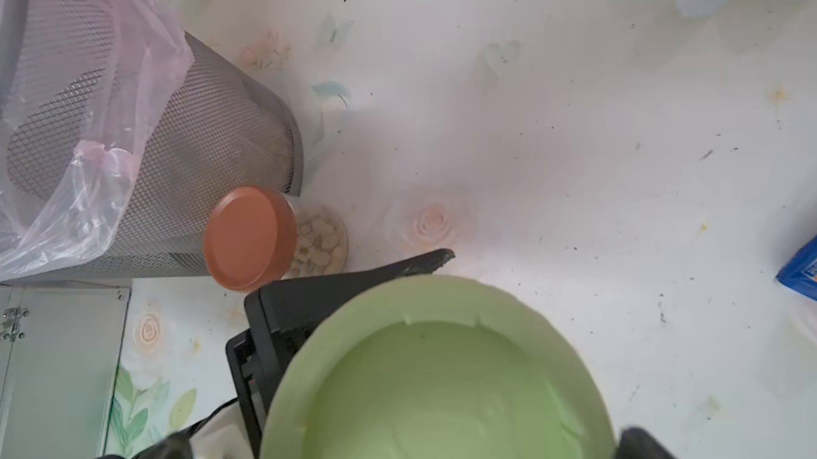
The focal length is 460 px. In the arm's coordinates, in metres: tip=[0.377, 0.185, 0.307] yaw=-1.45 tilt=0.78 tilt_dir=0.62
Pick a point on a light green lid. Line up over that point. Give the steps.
Light green lid: at (439, 440)
Going straight down, the gripper lands at: (425, 436)
Error right in the picture: about 0.003 m
Error up in the picture: about -0.001 m
Picture right, in the arm's axes = (cos(yaw), sin(yaw)) = (cos(-1.45), sin(-1.45)) = (0.121, -0.993)
Picture up, in the arm's axes = (-sin(yaw), cos(yaw)) = (0.993, 0.121)
Move = error right * picture right + error up * picture up = 0.003 * (0.121, -0.993) + (-0.001) * (0.993, 0.121) = (-0.001, -0.003) m
New position = tip + move = (0.377, 0.185) + (-0.001, -0.003) = (0.376, 0.182) m
Length of the move = sqrt((-0.001)^2 + (-0.003)^2) = 0.003 m
Lined up already (within 0.02 m)? 0.003 < 0.02, so yes
